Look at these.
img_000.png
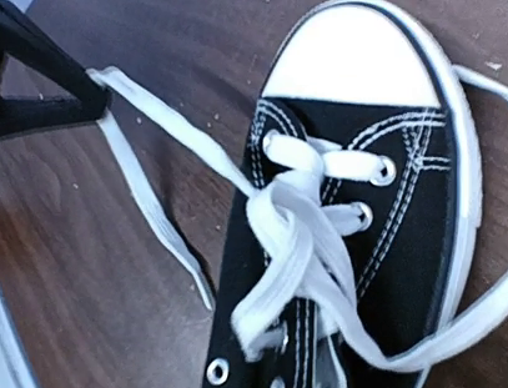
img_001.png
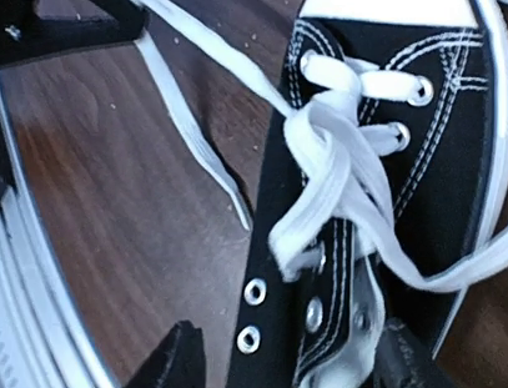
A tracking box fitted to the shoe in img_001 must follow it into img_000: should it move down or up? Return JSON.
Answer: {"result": "down"}
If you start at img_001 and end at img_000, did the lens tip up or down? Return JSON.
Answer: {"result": "up"}
